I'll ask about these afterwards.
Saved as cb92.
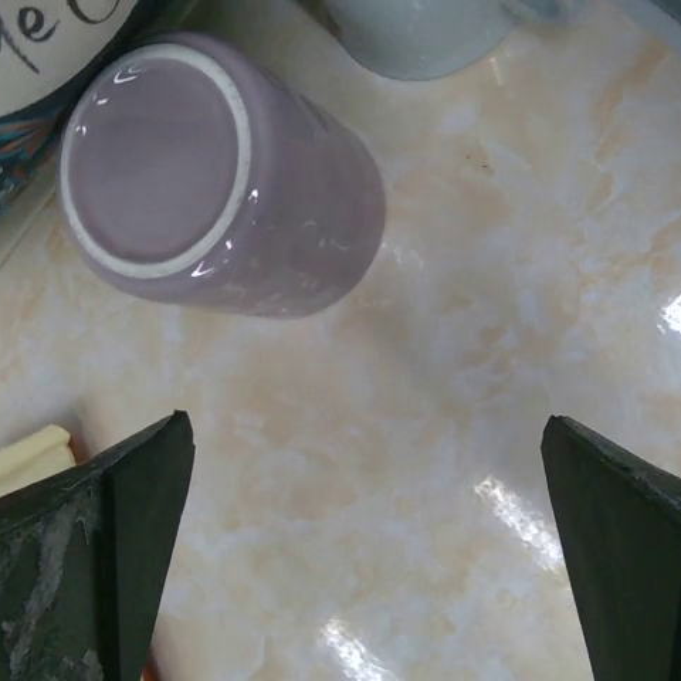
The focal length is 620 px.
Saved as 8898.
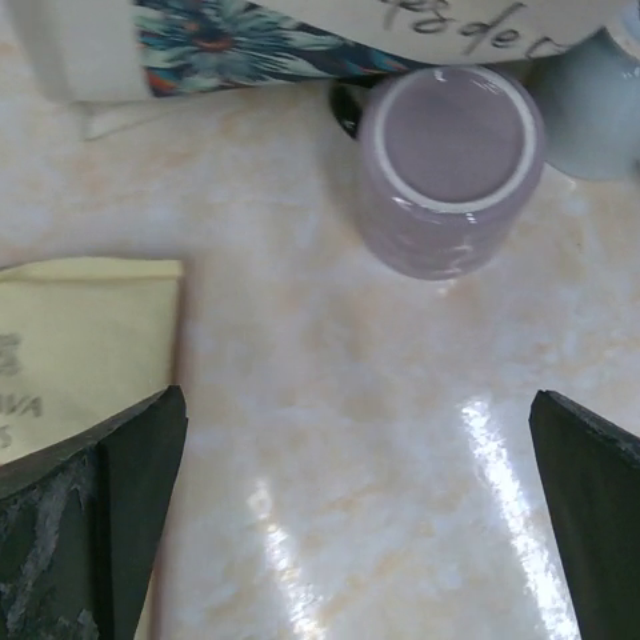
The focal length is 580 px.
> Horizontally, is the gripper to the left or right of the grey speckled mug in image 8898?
Left.
